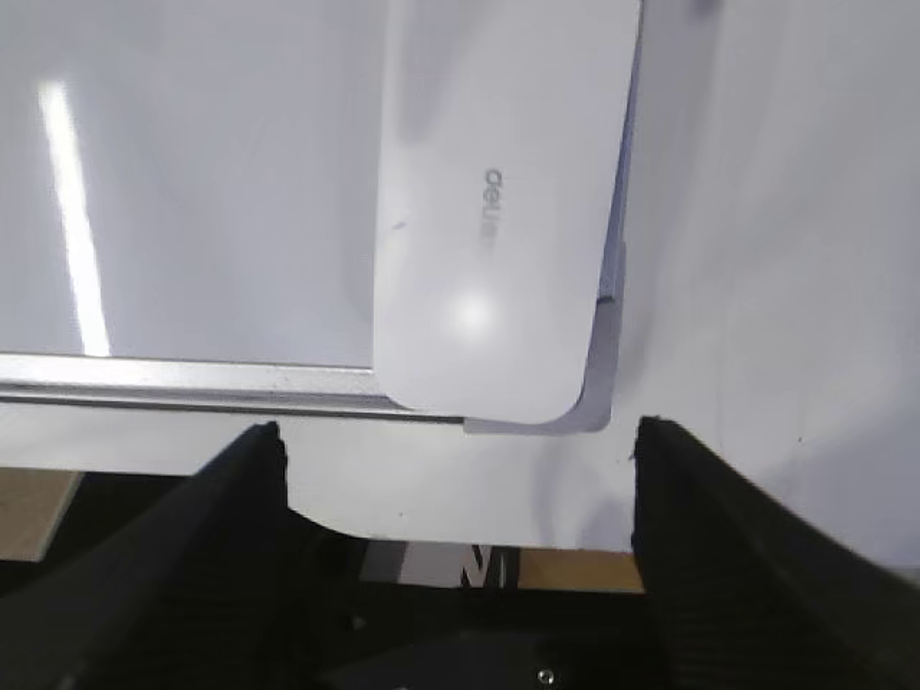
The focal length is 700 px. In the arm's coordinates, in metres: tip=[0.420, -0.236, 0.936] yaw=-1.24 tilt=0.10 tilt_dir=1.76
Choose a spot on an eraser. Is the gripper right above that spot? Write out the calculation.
Eraser: at (495, 200)
Where the gripper would land: (479, 300)
Gap right in the picture ≈ 0.004 m
Gap up in the picture ≈ 0.026 m
Picture right, in the arm's axes = (cos(yaw), sin(yaw)) = (cos(-1.24), sin(-1.24)) = (0.325, -0.946)
Picture up, in the arm's axes = (-sin(yaw), cos(yaw)) = (0.946, 0.325)
Move = gap right * picture right + gap up * picture up = 0.004 * (0.325, -0.946) + 0.026 * (0.946, 0.325) = (0.026, 0.005) m
Goal = tip + move = (0.420, -0.236) + (0.026, 0.005) = (0.446, -0.231) m
Length of the move = sqrt(0.026^2 + 0.005^2) = 0.026 m
Lined up (within 0.02 m)? 0.026 >= 0.02, so no
